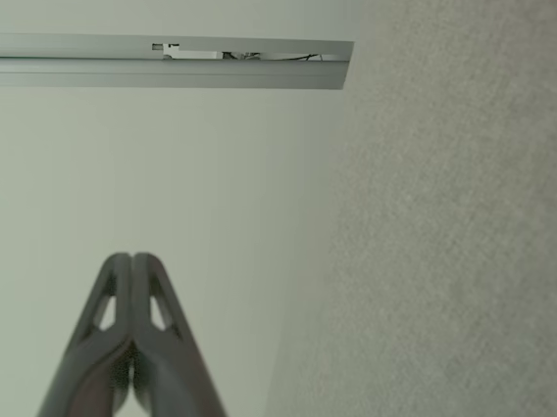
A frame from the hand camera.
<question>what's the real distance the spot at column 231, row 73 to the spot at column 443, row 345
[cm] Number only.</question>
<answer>52.8</answer>
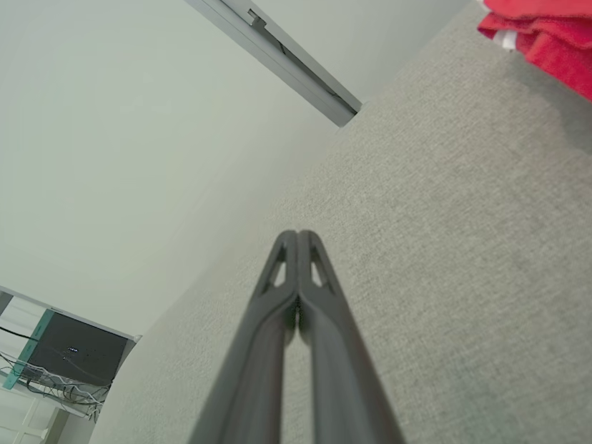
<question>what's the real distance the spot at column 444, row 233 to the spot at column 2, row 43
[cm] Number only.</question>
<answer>80.1</answer>
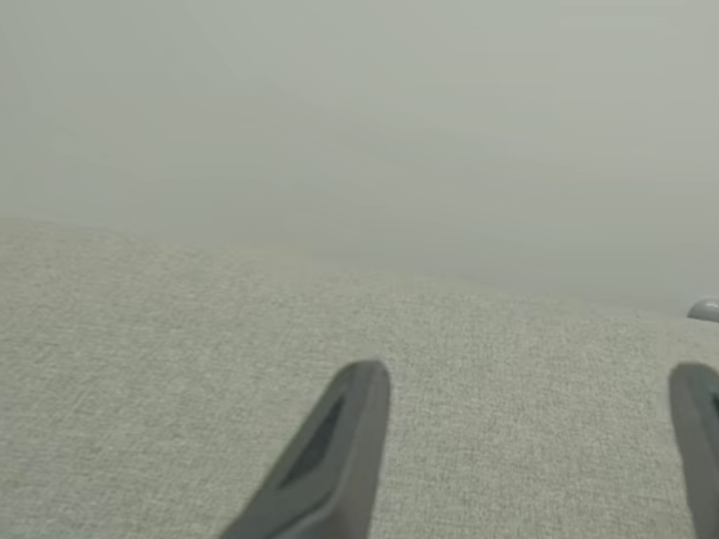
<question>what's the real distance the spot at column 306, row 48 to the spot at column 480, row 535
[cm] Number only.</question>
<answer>55.3</answer>
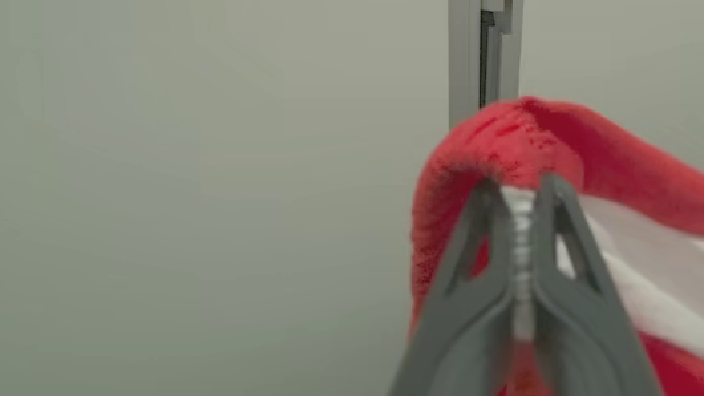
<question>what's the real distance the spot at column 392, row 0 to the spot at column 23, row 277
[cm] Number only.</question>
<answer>33.5</answer>
